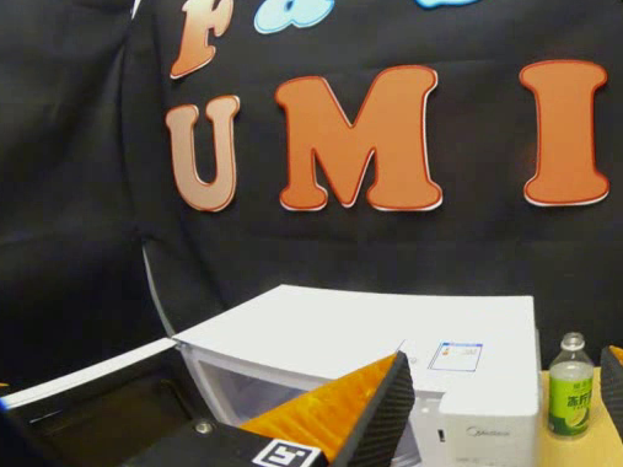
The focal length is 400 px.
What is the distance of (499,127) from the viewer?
602 millimetres

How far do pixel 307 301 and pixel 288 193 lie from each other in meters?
0.33

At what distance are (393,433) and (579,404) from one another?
0.44 m

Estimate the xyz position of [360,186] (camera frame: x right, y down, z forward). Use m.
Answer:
(0.095, -0.103, 0.753)

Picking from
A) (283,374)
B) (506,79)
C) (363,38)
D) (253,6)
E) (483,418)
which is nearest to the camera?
(483,418)

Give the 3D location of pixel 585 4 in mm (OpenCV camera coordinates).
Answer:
(461, -493, 478)

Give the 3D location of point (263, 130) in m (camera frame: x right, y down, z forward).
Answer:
(-0.118, -0.244, 0.852)

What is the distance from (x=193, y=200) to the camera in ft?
3.29

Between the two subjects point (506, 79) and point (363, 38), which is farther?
point (363, 38)

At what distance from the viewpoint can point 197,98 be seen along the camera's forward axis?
3.125 ft

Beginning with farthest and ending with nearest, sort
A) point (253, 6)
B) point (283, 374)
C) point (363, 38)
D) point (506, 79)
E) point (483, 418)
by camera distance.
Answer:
point (253, 6) → point (363, 38) → point (506, 79) → point (283, 374) → point (483, 418)

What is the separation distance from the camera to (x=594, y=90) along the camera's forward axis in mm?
503

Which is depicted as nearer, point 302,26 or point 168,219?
point 302,26

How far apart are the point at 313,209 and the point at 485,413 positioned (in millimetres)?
614

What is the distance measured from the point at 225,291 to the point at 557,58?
0.96 metres

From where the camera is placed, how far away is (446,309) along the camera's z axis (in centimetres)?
48.3

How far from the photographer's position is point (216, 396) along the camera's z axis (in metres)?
0.49

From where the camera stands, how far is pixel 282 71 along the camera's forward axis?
31.94 inches

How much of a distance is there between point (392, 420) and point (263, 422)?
46 mm

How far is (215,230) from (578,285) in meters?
0.82

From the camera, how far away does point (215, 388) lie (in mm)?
488

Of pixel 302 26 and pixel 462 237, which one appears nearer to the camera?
pixel 462 237

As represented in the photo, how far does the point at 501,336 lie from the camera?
1.226 ft
